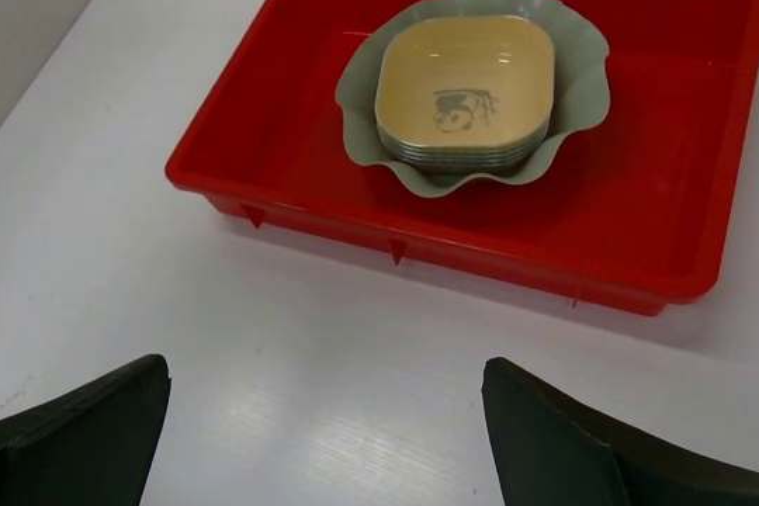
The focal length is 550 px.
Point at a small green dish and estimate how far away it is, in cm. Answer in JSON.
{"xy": [582, 49], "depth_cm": 45.1}
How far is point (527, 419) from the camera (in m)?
0.11
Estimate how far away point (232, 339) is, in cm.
49.2
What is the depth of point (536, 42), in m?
0.46
